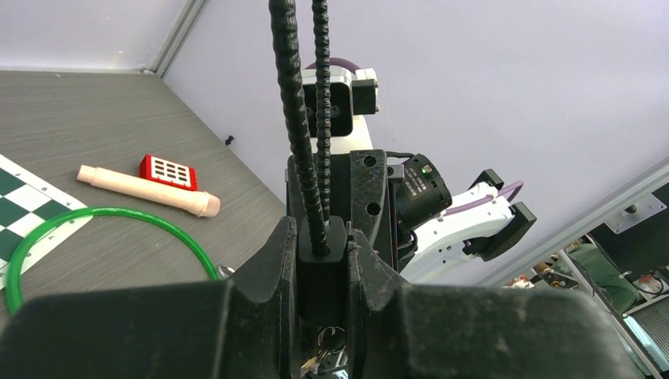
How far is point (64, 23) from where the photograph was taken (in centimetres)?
64.0

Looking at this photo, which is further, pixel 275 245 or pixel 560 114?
pixel 560 114

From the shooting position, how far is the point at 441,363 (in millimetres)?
33

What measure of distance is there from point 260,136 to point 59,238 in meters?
0.534

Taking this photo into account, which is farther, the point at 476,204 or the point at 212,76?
the point at 212,76

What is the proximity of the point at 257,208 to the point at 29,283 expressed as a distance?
45.4cm

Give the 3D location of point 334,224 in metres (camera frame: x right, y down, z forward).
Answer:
(0.000, 0.013, 0.133)

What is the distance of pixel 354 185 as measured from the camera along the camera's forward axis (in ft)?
0.656

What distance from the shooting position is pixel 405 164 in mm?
304

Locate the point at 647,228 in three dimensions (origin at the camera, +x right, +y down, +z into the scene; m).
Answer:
(0.736, 0.089, 0.794)

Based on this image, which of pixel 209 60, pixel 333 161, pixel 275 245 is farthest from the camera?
pixel 209 60

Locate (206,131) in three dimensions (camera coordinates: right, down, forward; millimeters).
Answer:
(-335, -154, 889)

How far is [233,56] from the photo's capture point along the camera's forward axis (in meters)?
0.879

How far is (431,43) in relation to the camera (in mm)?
739

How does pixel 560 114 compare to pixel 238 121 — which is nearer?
pixel 560 114

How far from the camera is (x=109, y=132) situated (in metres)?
0.658

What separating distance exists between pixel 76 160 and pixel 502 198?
671 mm

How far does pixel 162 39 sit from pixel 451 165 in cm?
79.9

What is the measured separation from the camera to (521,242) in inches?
31.67

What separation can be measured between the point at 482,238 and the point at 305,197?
17.93 inches

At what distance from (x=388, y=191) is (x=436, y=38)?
2.112 feet

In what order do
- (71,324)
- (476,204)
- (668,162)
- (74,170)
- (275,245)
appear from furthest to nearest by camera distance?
1. (668,162)
2. (74,170)
3. (476,204)
4. (275,245)
5. (71,324)

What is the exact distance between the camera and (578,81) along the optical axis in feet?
2.238
